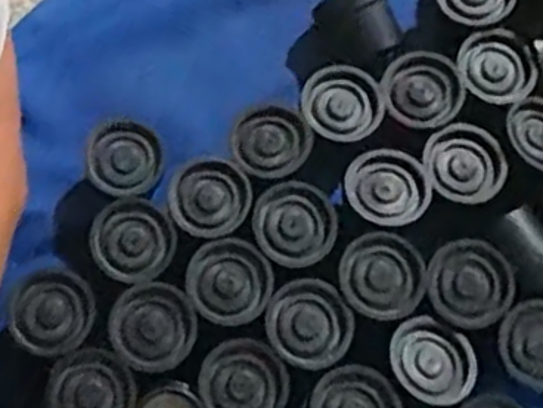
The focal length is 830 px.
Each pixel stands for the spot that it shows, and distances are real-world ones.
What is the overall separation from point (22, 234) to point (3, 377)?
6.2 centimetres

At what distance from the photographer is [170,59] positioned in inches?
15.63

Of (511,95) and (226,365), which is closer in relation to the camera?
(226,365)

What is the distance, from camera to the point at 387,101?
37.5 cm

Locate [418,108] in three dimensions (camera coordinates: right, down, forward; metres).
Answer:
(0.064, -0.043, 0.379)

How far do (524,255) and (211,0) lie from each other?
18.7 cm

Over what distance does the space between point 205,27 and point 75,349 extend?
0.559ft

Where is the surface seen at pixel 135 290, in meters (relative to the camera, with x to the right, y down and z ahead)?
(-0.057, 0.036, 0.339)

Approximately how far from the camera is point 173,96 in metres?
0.391

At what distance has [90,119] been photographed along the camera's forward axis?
1.260 feet

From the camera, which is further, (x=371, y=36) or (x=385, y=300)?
(x=371, y=36)

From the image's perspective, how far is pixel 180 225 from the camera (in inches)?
13.75

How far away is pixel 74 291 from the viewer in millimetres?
338

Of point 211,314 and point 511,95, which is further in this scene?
point 511,95

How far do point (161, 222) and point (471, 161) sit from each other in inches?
5.40

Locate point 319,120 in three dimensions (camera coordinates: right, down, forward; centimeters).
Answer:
(2.0, -3.7, 36.9)

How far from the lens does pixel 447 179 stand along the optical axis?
1.217 ft

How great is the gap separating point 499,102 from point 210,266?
0.151 meters

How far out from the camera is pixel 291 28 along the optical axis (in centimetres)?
40.9

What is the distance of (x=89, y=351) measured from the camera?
331 mm

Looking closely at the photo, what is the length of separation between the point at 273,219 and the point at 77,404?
0.110 meters
